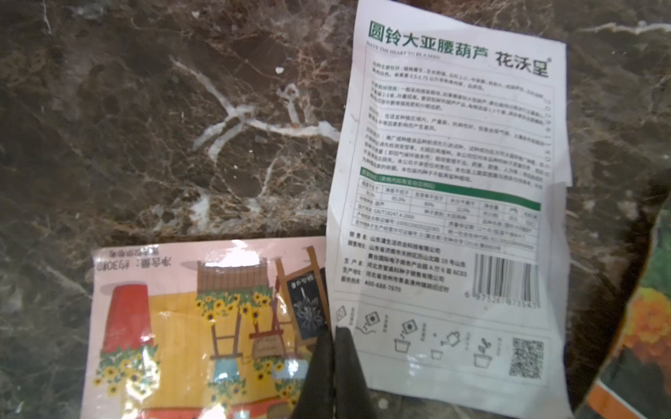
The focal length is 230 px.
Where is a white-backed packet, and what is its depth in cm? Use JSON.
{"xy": [449, 182], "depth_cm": 11.2}
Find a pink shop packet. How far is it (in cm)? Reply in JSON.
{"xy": [203, 326], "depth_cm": 10.0}
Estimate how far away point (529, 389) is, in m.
0.098
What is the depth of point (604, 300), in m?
0.108
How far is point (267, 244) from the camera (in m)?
0.107
